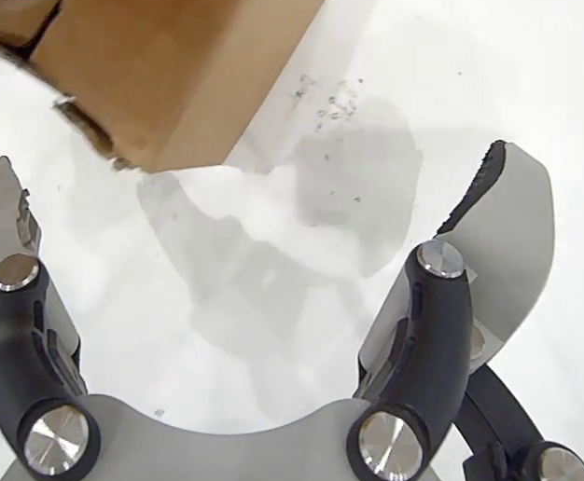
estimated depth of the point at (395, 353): 7.6 centimetres
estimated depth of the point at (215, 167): 16.8 centimetres
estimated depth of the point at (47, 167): 17.6 centimetres
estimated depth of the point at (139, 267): 17.9 centimetres
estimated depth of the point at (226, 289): 17.7 centimetres
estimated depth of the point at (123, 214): 17.6 centimetres
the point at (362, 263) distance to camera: 17.0 centimetres
